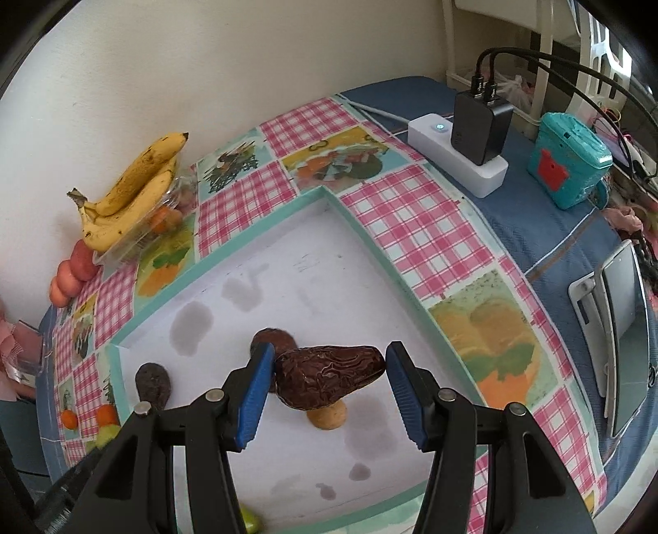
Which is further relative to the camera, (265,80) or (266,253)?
(265,80)

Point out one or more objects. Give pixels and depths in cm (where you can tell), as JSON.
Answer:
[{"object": "tan fruit", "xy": [327, 415], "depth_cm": 13.6}, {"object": "dark brown wrinkled avocado", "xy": [329, 382], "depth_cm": 10.5}, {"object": "teal case", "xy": [570, 164]}, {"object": "white power strip", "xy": [456, 160], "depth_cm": 19.6}]

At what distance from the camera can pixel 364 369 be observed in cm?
11.0

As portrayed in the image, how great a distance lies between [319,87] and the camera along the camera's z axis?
0.319 meters

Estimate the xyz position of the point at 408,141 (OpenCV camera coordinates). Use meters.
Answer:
(0.091, -0.159, 0.243)

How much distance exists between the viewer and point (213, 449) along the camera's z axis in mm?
51

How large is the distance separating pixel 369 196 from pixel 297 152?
5.20 inches

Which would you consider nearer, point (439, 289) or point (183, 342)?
point (439, 289)

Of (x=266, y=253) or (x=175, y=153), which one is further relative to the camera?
(x=175, y=153)

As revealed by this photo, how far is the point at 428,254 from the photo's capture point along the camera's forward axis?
187 mm

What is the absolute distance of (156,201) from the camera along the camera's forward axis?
243mm

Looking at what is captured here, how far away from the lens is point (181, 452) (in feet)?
0.530

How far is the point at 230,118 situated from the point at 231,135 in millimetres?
30

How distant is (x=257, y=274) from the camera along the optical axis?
210mm

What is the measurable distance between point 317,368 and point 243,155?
0.320m

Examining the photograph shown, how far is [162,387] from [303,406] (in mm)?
151

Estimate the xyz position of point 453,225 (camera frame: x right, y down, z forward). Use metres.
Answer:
(0.105, -0.047, 0.189)

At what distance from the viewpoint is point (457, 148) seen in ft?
0.619
